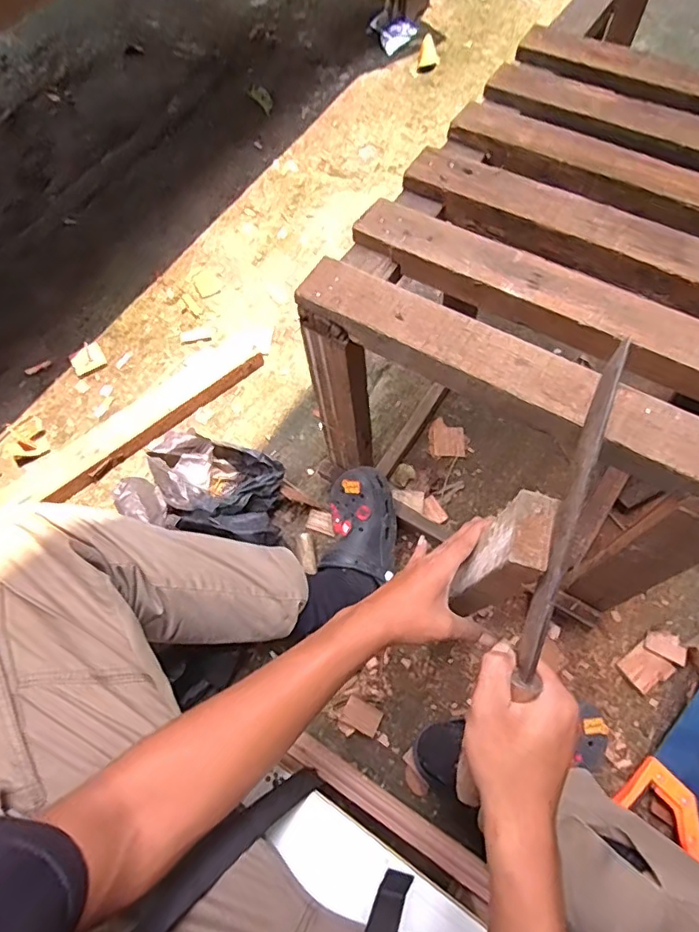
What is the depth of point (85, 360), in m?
1.044
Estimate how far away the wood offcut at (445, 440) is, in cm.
94.7
